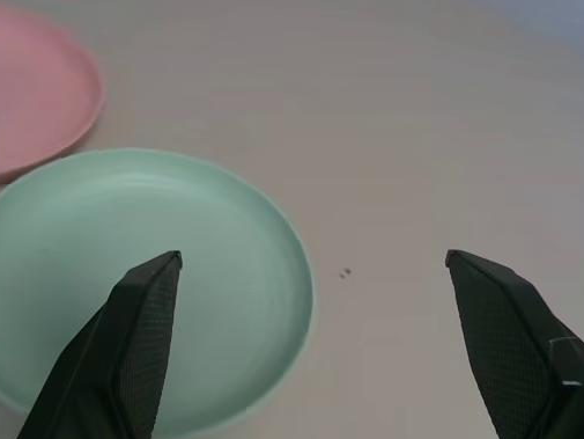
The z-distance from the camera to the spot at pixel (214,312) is 267 millimeters.
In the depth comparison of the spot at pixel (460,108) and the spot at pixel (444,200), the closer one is the spot at pixel (444,200).
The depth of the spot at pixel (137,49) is 416 millimeters.
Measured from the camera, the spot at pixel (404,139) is 438 millimeters away.
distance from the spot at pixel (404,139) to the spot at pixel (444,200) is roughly 77 millimeters
